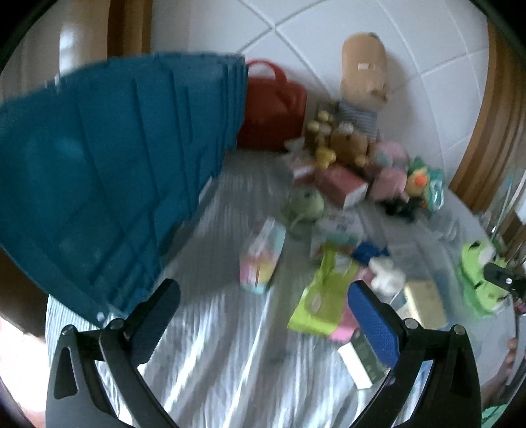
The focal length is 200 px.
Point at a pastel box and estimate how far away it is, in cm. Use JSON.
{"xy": [263, 260], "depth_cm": 24.4}
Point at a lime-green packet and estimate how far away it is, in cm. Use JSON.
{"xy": [319, 296], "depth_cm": 25.0}
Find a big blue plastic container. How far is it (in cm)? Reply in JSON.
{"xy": [108, 171], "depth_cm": 11.8}
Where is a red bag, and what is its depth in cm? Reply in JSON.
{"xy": [273, 105], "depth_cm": 50.8}
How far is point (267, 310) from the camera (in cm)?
27.4
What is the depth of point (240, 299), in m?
0.282
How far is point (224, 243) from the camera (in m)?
0.352
